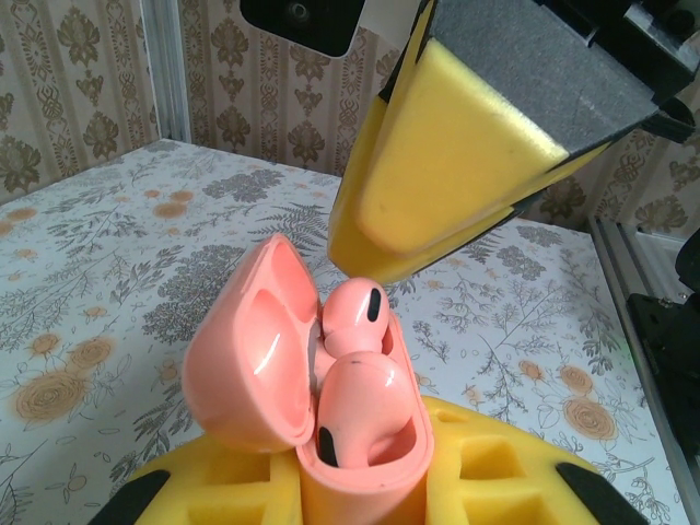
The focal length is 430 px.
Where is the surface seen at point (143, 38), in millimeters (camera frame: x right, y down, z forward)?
(-343, -366, 688)

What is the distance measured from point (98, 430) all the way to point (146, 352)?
71 mm

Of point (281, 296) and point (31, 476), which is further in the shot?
point (31, 476)

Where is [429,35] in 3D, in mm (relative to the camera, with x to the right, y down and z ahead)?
(14, -44, 81)

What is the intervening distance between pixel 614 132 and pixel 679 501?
0.317 metres

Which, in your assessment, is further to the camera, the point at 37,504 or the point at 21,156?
the point at 21,156

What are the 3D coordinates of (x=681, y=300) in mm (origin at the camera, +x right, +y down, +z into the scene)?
(375, 42, 482)

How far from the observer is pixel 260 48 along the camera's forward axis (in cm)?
67.8

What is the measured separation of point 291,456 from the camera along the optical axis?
6.4 cm

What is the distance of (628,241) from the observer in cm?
59.5

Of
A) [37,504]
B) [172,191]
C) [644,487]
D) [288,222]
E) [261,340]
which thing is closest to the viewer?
[261,340]

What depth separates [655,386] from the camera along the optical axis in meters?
0.369

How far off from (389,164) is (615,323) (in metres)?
0.447

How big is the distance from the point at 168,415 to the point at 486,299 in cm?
31.6

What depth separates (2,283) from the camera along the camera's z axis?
388 mm

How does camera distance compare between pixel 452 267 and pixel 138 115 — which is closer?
pixel 452 267

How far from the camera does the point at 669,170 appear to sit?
0.585m

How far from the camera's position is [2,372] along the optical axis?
309 mm

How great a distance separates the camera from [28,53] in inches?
20.74

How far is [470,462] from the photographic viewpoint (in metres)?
0.069

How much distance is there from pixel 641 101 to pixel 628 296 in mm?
467

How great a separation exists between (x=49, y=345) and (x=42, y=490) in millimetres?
127

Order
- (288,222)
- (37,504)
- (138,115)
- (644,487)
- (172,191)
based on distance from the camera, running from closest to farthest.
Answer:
(37,504) → (644,487) → (288,222) → (172,191) → (138,115)
